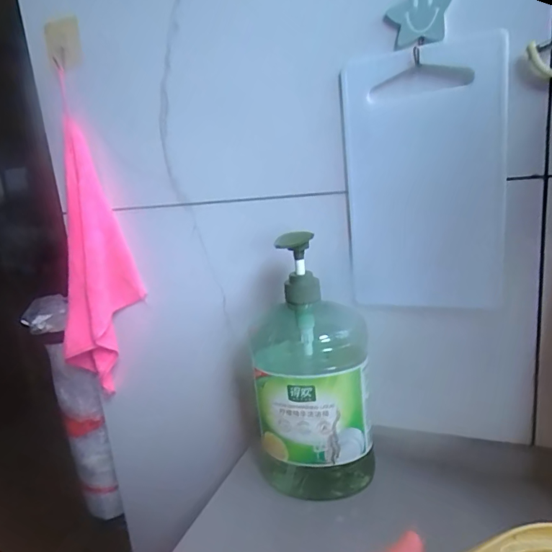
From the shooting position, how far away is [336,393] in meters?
0.42

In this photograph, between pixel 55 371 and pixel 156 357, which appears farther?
pixel 55 371

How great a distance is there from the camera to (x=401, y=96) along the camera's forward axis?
1.354ft

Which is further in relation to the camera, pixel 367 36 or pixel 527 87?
pixel 527 87

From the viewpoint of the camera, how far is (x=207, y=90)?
22.05 inches

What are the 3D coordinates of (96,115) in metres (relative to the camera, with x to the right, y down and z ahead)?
(-0.241, -0.216, 0.583)

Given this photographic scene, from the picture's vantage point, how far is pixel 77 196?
1.878 ft

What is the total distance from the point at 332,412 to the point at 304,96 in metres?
0.34

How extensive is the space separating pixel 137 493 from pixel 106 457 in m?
0.08

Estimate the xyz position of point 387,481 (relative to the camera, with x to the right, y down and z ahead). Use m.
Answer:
(0.123, 0.227, 0.478)

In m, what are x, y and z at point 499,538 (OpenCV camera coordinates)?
(0.106, 0.125, 0.205)

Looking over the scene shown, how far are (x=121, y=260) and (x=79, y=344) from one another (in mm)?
128

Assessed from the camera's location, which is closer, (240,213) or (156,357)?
(240,213)

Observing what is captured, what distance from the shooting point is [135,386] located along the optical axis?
2.195 feet

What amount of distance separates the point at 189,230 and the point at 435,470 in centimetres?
40.7

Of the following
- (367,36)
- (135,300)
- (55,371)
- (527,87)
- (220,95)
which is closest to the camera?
(367,36)

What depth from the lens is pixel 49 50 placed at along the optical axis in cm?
57.4

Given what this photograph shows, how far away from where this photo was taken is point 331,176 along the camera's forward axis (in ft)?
1.52

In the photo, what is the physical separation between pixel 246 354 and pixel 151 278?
6.90 inches

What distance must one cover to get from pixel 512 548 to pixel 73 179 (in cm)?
58.8

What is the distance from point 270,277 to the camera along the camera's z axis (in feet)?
1.74

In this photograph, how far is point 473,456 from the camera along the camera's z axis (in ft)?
1.54

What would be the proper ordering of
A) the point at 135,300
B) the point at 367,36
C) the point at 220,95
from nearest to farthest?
1. the point at 367,36
2. the point at 220,95
3. the point at 135,300
